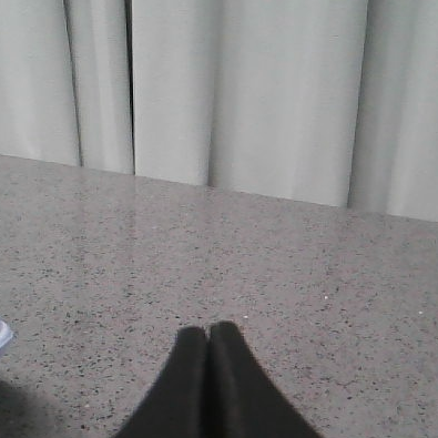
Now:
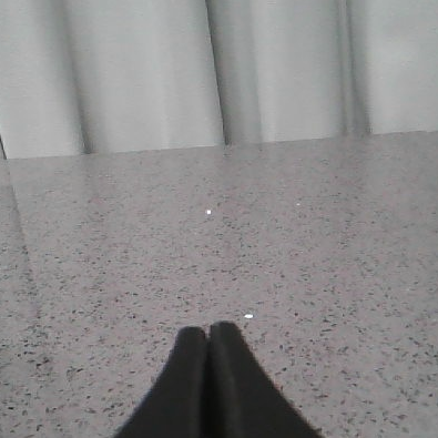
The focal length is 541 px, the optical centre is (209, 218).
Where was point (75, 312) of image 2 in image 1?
hidden
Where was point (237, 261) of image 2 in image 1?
[353, 374]
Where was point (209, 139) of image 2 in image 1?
[331, 198]
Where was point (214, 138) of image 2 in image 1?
[337, 199]
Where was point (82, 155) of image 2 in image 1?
[205, 187]
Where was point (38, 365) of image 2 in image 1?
out of view
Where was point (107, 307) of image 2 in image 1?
hidden
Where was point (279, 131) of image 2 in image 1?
[407, 207]
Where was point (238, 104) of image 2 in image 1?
[370, 172]
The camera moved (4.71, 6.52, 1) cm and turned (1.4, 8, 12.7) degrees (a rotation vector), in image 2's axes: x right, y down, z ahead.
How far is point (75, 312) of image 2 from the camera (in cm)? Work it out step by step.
Same point in image 1: hidden, so can't triangulate
Estimated depth ≈ 31.8 cm
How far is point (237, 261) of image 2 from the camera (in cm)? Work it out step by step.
Same point in image 1: (353, 374)
Lens distortion: small
Without the rotation = (353, 374) rotated by (-1.4, -8, -12.7) degrees = (307, 357)
Disparity in y = 357 - 261 = 96 px
Pixels from centre = 357 - 218 = 139 px
Depth = (focal length × move down - pixels from centre × move ahead) / disparity = (541 × 6.52 - 139 × 1) / 96 = (3527.32 - 139) / 96 = 3388.32 / 96 = 35.3 cm
